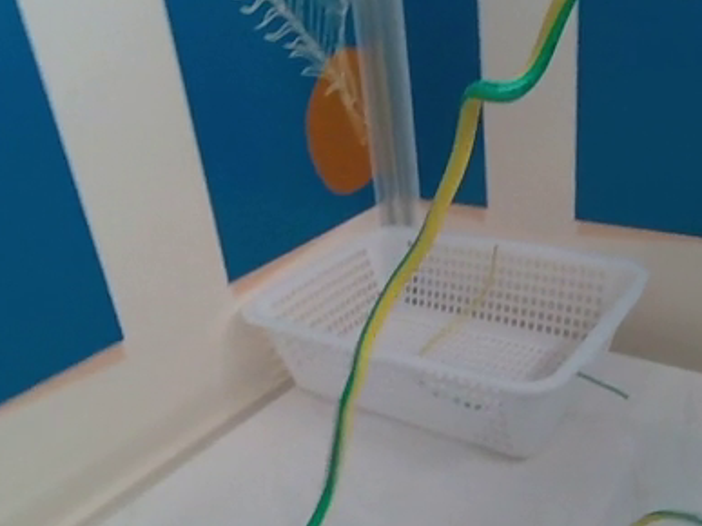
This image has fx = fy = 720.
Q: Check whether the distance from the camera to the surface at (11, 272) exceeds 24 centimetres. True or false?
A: True.
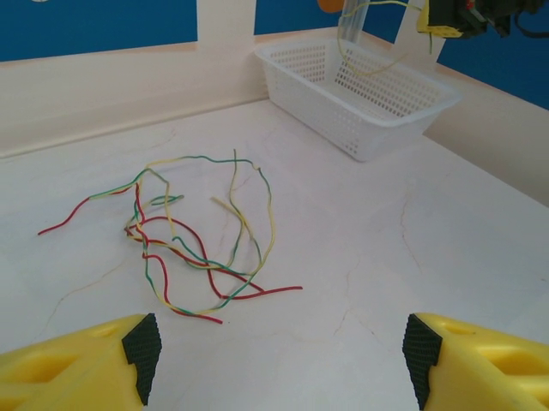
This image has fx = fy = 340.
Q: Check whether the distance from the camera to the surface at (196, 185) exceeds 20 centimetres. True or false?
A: True.
